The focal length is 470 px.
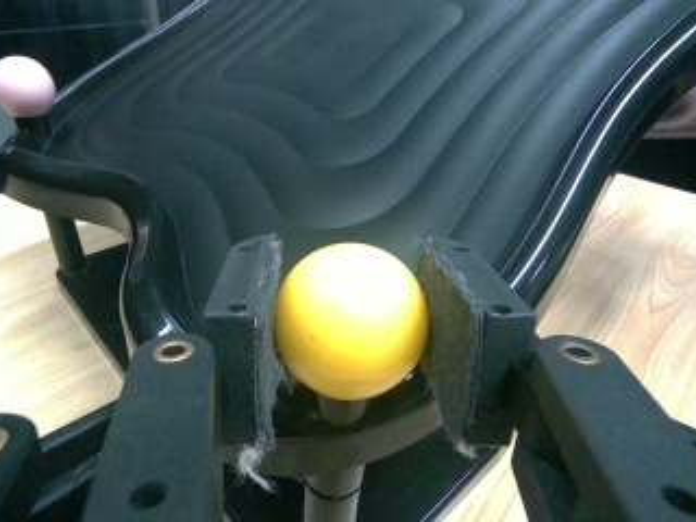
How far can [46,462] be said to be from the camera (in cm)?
5.8

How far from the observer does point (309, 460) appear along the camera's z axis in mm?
98

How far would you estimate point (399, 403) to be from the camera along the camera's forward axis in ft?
0.326

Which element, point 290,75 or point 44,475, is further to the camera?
point 290,75

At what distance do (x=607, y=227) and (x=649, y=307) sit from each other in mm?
115

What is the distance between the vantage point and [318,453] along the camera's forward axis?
0.097 meters

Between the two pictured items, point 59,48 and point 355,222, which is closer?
point 355,222

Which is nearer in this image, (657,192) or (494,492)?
(494,492)

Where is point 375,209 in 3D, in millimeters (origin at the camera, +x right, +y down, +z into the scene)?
(9, -17, 162)

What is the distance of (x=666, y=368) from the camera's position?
28.6 cm

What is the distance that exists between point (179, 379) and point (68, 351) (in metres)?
0.237

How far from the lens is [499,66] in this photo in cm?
18.8

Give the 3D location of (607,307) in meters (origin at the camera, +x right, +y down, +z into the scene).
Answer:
(0.172, 0.031, 0.330)

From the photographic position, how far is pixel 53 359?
247 millimetres

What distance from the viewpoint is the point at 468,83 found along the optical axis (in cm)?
18.6

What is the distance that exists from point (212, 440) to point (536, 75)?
178mm

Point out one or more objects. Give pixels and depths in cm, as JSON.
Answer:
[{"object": "yellow ball", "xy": [351, 320], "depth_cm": 8.0}]

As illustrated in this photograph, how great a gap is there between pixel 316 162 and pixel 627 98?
0.107 meters
